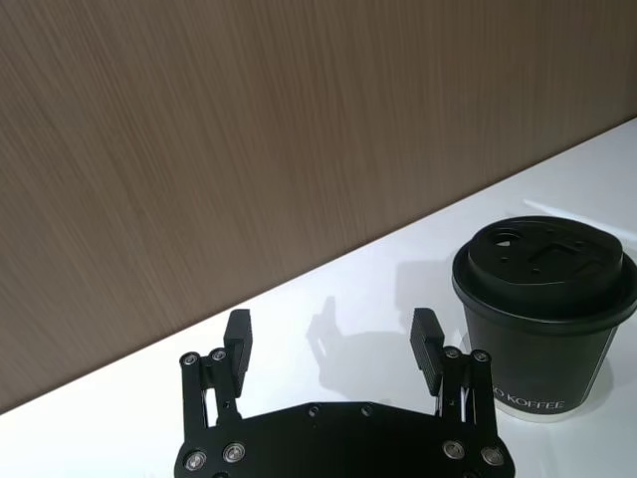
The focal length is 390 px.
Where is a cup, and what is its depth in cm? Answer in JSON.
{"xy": [544, 286], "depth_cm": 18.1}
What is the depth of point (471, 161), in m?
0.478
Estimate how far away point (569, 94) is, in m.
0.511
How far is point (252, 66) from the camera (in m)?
0.324
